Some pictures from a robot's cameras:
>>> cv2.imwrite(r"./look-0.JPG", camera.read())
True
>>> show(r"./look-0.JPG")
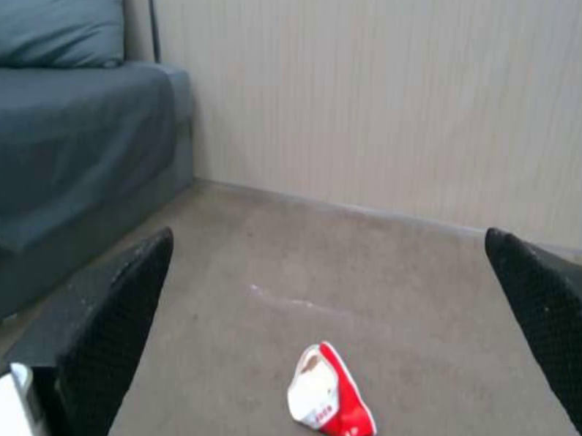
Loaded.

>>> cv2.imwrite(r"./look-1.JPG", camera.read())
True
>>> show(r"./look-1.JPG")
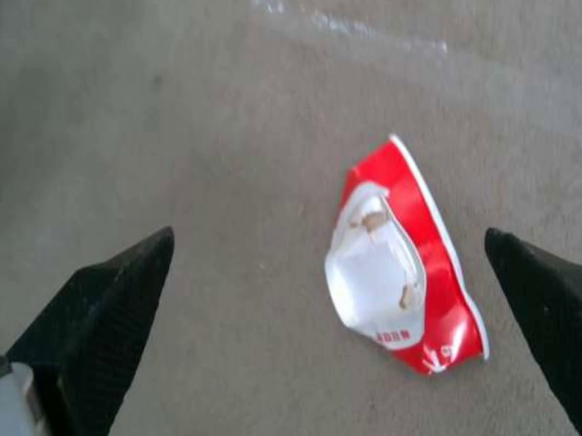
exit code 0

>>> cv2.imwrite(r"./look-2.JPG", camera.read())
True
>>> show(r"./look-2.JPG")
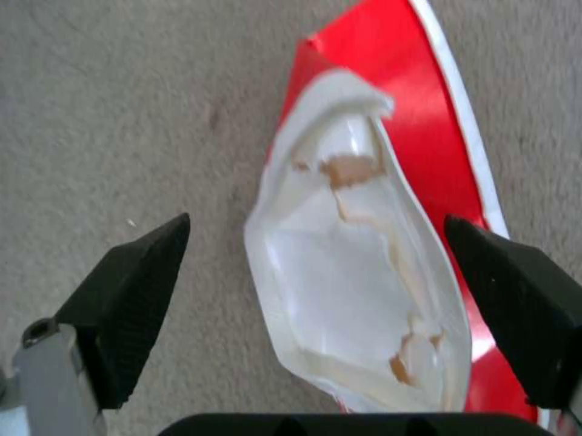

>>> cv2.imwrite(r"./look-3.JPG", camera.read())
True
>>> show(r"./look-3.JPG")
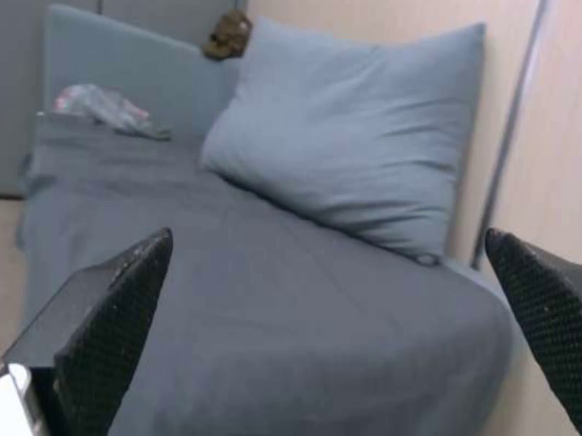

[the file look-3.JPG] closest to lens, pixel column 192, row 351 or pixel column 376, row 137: Pixel column 192, row 351
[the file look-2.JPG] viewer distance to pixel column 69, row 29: 145 mm
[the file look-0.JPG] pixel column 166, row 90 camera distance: 1045 mm
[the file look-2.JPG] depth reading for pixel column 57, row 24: 145 mm
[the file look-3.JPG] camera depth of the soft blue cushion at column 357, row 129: 818 mm
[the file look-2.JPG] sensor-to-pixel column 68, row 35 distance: 145 mm
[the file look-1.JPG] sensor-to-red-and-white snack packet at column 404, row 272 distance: 317 mm
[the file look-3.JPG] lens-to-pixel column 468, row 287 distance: 683 mm
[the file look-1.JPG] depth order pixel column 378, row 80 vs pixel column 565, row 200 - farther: Pixel column 378, row 80
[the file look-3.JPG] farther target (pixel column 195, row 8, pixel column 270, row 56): Pixel column 195, row 8
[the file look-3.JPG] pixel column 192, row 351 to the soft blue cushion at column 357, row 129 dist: 611 mm
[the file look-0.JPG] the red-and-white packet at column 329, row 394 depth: 536 mm
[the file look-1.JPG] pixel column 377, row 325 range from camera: 329 mm
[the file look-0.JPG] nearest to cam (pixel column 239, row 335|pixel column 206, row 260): Pixel column 239, row 335
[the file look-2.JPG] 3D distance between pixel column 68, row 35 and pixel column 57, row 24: 7 mm
